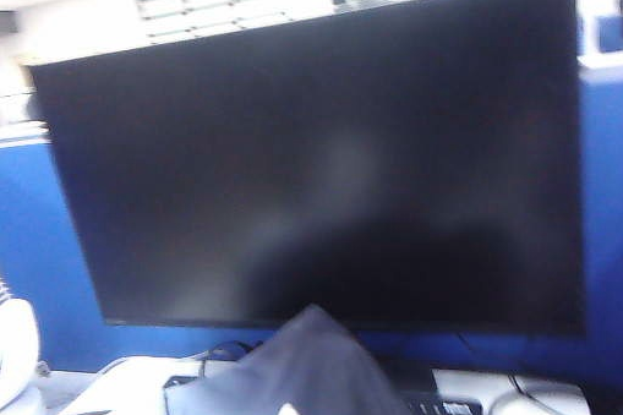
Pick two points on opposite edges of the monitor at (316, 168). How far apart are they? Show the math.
Physical size ≈ 62.8 cm
Endpoints: (61, 182), (581, 154)
Apparent size = √((581 - 61)² + (182 - 154)²) = 521 px
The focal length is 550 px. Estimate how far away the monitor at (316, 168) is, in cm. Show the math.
Distance = focal length × physical size / apparent size = 550 × 62.8 / 521 = 66.3 cm
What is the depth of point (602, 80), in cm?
59.8
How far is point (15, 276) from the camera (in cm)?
99.6
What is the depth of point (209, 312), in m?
0.741
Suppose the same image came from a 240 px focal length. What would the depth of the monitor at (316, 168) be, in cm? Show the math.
Distance = focal length × physical size / apparent size = 240 × 62.8 / 521 = 28.9 cm
